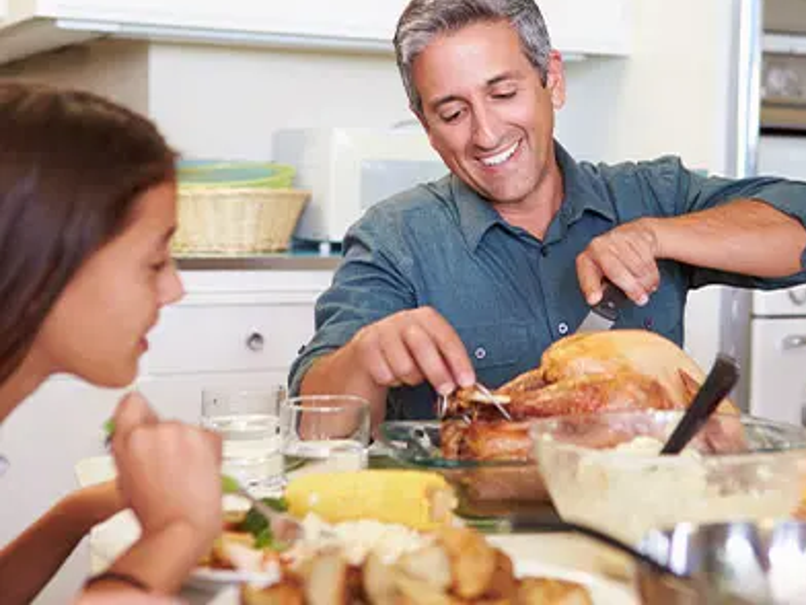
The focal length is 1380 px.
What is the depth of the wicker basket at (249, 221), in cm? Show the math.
Endpoints: (177, 212), (302, 212)
Physical span: about 27.0 cm
Span in pixels = 302 - 177 = 125 px
Distance from the camera = focal length * physical span / span in pixels = 1380 * 27.0 / 125 = 298.1 cm
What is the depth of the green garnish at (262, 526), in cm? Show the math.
Endpoints: (282, 504), (255, 545)
Physical span: about 3.4 cm
Span in pixels = sqrt((282 - 255)^2 + (545 - 504)^2) = 49 px
Distance from the camera = focal length * physical span / span in pixels = 1380 * 3.4 / 49 = 95.8 cm
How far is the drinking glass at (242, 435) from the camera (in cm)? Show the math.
Endpoints: (260, 386), (260, 497)
Physical span: about 10.4 cm
Span in pixels = 497 - 386 = 111 px
Distance from the camera = focal length * physical span / span in pixels = 1380 * 10.4 / 111 = 129.3 cm
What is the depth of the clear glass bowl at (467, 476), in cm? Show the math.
Endpoints: (379, 438), (552, 510)
Physical span: about 15.2 cm
Span in pixels = sqrt((552 - 379)^2 + (510 - 438)^2) = 187 px
Distance from the camera = focal length * physical span / span in pixels = 1380 * 15.2 / 187 = 112.2 cm
